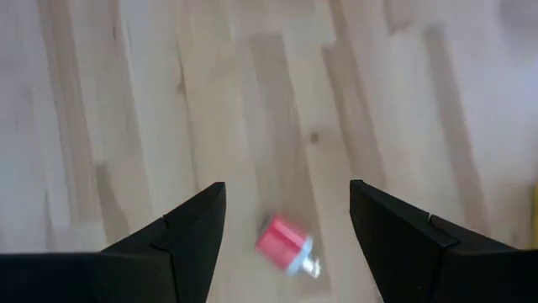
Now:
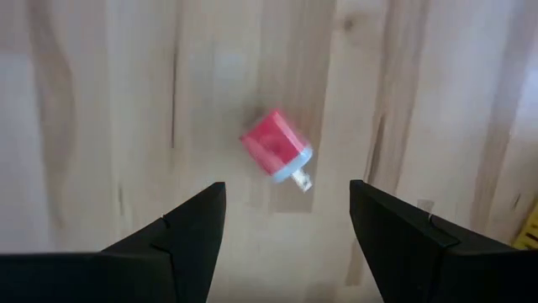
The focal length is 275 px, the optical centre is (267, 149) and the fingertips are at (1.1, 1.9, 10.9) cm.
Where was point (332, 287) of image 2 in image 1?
out of view
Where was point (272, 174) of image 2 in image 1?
[287, 268]
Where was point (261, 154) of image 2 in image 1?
[273, 255]
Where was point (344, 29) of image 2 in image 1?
[312, 142]
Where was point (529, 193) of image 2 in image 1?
[525, 230]
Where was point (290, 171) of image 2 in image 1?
[299, 262]
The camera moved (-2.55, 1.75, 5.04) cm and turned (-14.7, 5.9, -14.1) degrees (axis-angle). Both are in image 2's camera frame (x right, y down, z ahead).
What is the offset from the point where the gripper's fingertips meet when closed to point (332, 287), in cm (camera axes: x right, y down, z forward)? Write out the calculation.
Match in image 1: out of view, so can't triangulate
Estimated depth ~ 20.2 cm
Right of the camera ~ 4.9 cm
Down from the camera ~ 10.3 cm
From the fingertips = (right, down, depth) - fingertips = (4.9, 10.3, 20.2) - (1.1, 1.9, 10.9) = (3.8, 8.4, 9.3) cm
Between the fingers? no
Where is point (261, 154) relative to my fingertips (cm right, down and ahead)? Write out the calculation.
Match in image 1: (273, 255)
Lens distortion: small
Corrected for the turn = (273, 255) rotated by (14.7, -5.9, 14.1) degrees = (229, 176)
Shift in x = 229 - 261 = -32 px
Pixels from centre = 229 - 267 = -38 px
Depth = (focal length * move right - pixels from centre * move ahead) / shift = (275 * (-2.55) - (-38) * 5.04) / (-32) = (-701.25 - (-191.52)) / (-32) = -509.73 / (-32) = 15.9 cm
Right of the camera = (x - centre x) * depth / focal length = (261 - 267) * 15.9 / 275 = -0.3 cm
Down from the camera = (y - centre y) * depth / focal length = (154 - 149) * 15.9 / 275 = 0.3 cm
From the fingertips = (right, down, depth) - fingertips = (-0.3, 0.3, 15.9) - (1.1, 1.9, 10.9) = (-1.4, -1.6, 5.0) cm
Between the fingers? no
